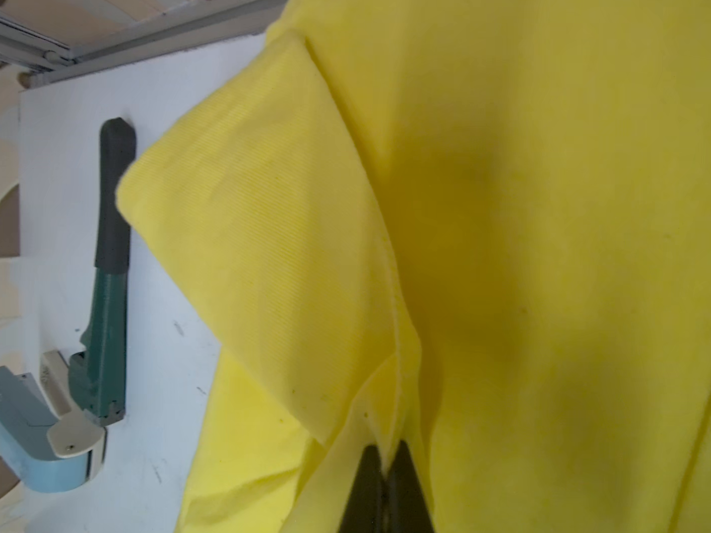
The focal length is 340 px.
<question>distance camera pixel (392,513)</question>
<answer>Maybe 6.8cm.</answer>
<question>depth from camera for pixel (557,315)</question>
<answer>Maybe 10.0cm.</answer>
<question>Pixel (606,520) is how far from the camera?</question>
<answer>Pixel (606,520) sits about 9.4cm away.</answer>
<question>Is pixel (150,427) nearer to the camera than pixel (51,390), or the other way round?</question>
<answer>Going with pixel (150,427).</answer>
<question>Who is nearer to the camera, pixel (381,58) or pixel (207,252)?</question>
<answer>That would be pixel (381,58).</answer>
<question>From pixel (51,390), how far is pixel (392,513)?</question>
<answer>I get 43.7cm.</answer>
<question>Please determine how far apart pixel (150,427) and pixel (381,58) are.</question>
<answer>Close to 29.1cm.</answer>
